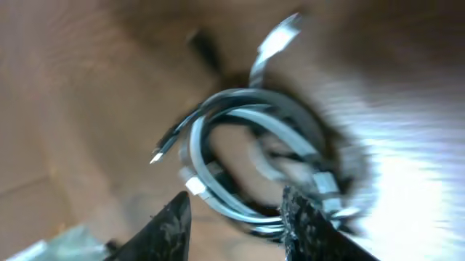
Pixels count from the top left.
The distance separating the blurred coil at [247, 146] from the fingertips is 0.09 m.
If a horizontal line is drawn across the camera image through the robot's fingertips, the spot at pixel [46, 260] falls below it.
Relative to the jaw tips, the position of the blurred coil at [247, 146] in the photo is higher.
